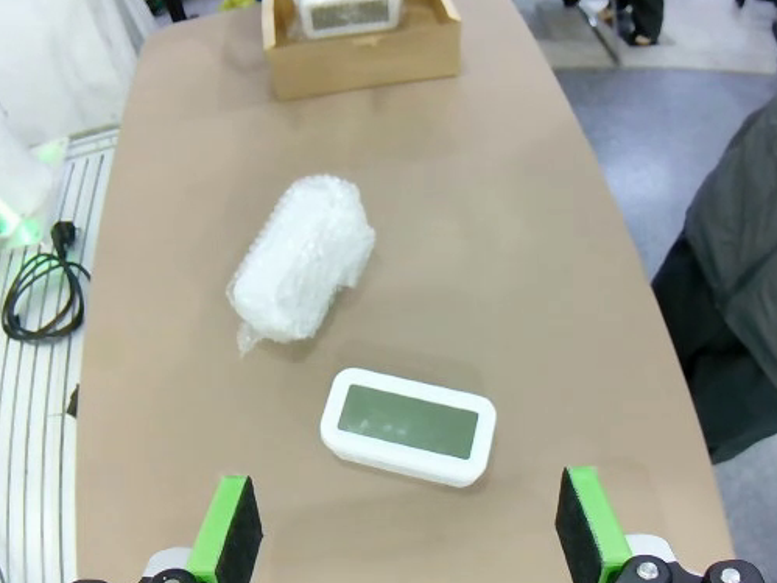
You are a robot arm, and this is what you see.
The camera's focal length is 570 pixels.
[request] If you index the photo as a matrix with rows counted from the top, does the bare white clock at pixel (x=408, y=426) sit in an earlier row than the bubble-wrapped clock at pixel (x=304, y=261)?
(a) yes
(b) no
[reply] b
[request] After mirroring the image left-to-right, which would appear higher, the bare white clock at pixel (x=408, y=426) or the bubble-wrapped clock at pixel (x=304, y=261)?
(a) the bubble-wrapped clock
(b) the bare white clock
[reply] a
